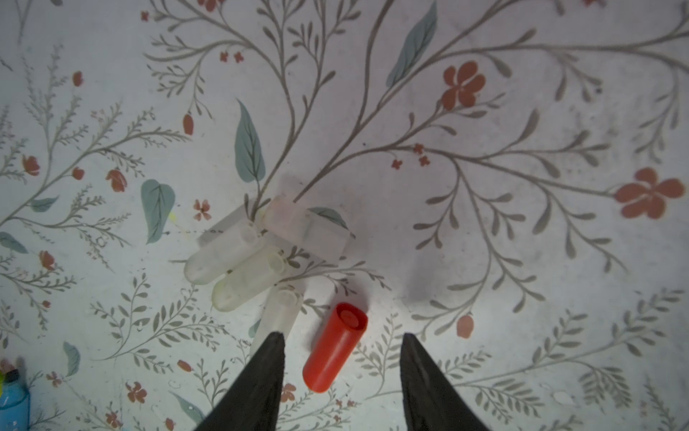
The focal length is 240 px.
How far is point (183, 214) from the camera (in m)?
0.12
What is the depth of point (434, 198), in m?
0.10
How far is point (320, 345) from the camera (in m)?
0.11
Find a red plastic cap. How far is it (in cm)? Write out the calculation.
Location: (333, 347)
Endpoints: (311, 389), (356, 307)
Span in pixels = sqrt((356 - 311)^2 + (389 - 307)^2) = 94 px
Physical span ≈ 4.1 cm
Distance = focal length * physical span / span in pixels = 240 * 4.1 / 94 = 10.5 cm
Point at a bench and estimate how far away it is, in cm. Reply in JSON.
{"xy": [521, 261], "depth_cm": 9.8}
